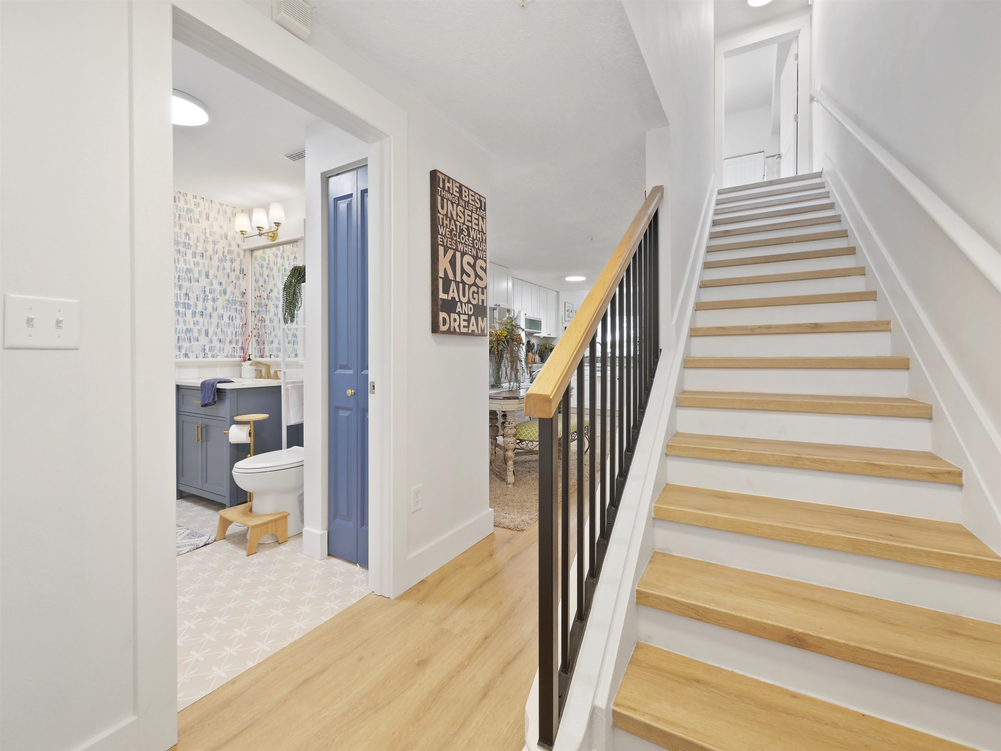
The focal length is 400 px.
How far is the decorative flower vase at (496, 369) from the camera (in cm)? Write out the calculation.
Edges: (495, 355), (495, 388)
Physical size ~ 34.3 cm
Apparent size = 388 - 355 = 33 px
Distance = focal length * physical size / apparent size = 400 * 34.3 / 33 = 415.8 cm
